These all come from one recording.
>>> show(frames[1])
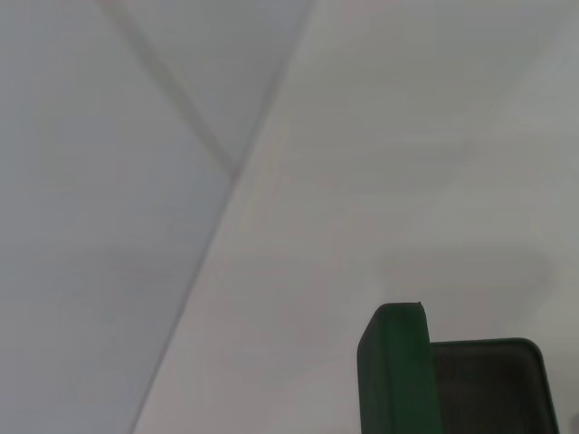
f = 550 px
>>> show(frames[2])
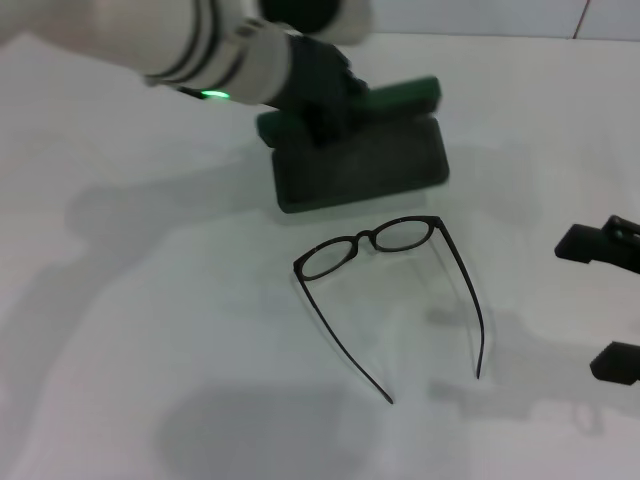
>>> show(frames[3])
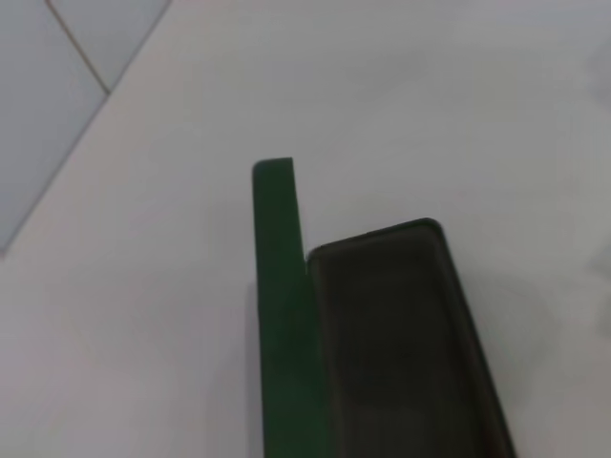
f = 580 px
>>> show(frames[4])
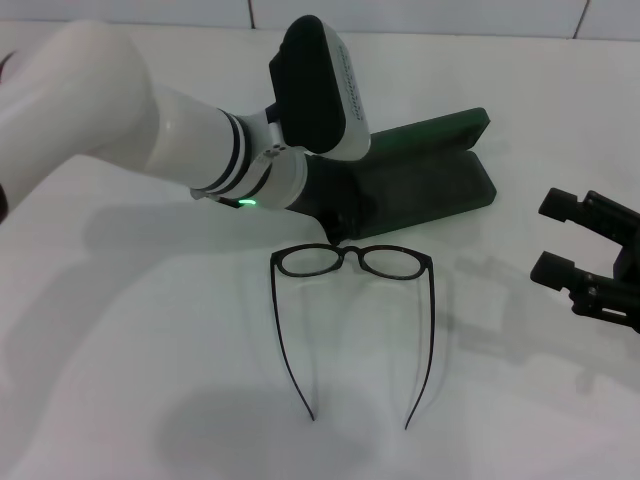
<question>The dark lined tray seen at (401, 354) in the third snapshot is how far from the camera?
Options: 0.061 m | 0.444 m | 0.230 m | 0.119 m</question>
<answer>0.230 m</answer>
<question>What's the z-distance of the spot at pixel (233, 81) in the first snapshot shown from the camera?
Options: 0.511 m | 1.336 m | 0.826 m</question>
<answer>0.511 m</answer>
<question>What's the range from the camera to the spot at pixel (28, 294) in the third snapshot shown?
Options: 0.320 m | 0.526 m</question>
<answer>0.320 m</answer>
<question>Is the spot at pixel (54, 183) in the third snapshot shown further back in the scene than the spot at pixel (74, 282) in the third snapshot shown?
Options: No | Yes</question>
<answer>Yes</answer>
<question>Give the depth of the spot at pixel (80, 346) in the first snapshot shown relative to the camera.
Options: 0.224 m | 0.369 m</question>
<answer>0.369 m</answer>
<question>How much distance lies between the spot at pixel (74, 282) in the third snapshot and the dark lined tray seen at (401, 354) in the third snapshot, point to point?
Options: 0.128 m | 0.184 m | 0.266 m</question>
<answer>0.184 m</answer>
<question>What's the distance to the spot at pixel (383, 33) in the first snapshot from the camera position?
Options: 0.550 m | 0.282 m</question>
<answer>0.550 m</answer>
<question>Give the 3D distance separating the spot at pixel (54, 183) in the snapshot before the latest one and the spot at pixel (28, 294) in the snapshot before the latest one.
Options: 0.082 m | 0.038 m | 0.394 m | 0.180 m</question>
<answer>0.082 m</answer>
